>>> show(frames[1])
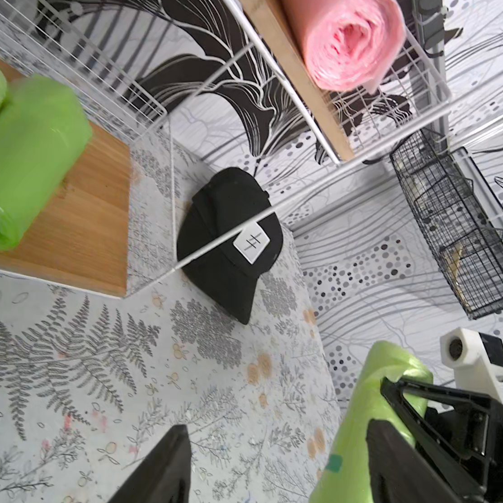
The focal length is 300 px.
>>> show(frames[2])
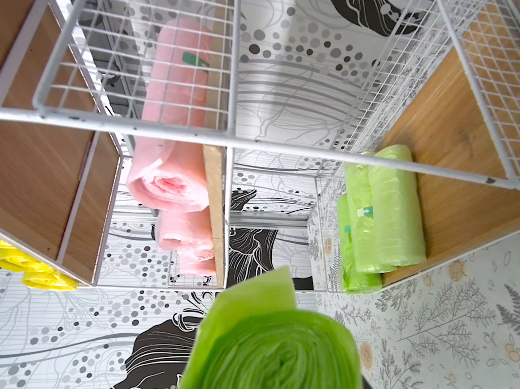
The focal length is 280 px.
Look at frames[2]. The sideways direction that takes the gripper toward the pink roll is left.
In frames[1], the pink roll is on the right.
